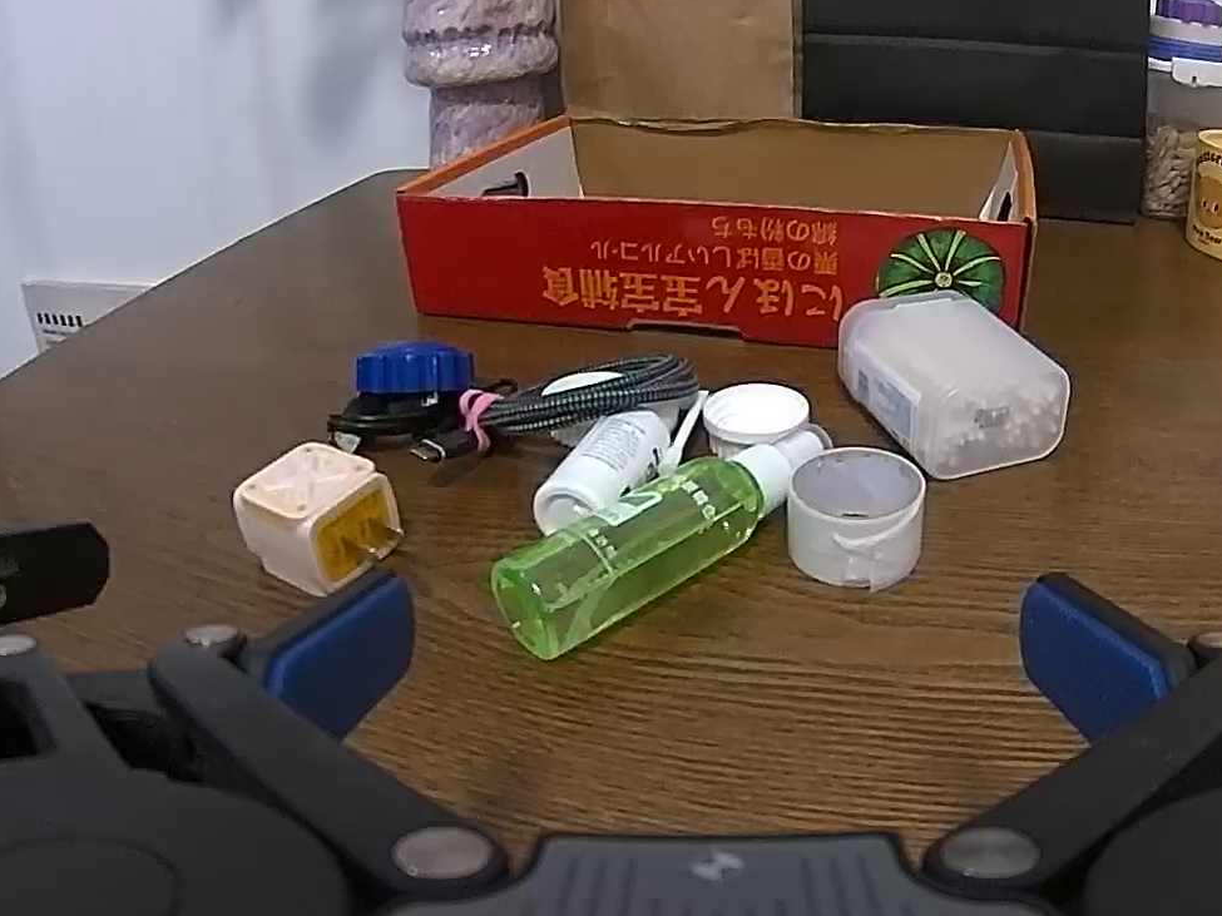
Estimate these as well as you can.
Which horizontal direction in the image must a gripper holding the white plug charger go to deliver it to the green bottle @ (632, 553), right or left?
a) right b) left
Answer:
a
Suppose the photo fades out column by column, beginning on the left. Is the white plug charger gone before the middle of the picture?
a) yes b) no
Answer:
a
